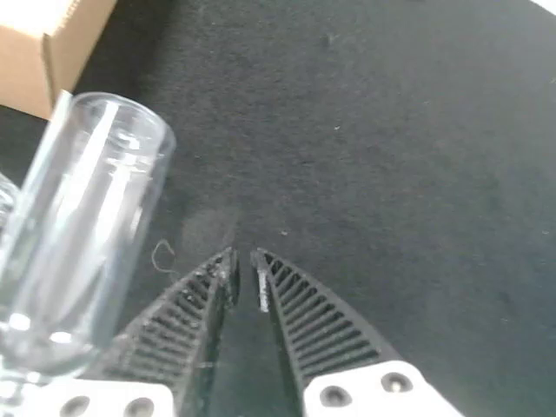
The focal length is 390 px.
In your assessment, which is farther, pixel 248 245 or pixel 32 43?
pixel 248 245

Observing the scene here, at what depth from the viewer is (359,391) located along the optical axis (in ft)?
0.25

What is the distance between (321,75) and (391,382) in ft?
0.61

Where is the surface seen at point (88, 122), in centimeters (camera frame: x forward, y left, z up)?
(14.8, 6.9, 3.0)

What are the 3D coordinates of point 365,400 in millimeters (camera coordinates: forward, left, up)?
(74, -17, -37)

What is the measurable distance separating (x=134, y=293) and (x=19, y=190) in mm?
57

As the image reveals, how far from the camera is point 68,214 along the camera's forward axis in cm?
13.9

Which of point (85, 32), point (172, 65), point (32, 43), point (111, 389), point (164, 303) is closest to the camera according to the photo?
point (111, 389)

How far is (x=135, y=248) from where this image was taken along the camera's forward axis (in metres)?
0.16

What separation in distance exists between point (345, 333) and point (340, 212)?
118 millimetres

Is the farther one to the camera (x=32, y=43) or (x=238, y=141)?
(x=238, y=141)

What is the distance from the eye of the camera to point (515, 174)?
0.27 metres

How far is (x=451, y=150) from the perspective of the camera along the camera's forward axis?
252 millimetres

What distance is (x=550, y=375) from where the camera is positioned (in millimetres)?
233

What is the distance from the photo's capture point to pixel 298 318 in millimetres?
102

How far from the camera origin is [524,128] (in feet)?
0.94

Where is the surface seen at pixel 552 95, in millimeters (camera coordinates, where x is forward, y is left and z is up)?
(314, -222, 86)

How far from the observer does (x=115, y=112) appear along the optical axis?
15.1cm

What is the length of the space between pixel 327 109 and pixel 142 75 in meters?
0.10

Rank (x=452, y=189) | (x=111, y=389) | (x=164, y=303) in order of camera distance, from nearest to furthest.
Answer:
(x=111, y=389), (x=164, y=303), (x=452, y=189)

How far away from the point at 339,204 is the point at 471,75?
6.27 inches

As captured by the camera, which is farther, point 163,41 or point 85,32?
point 163,41
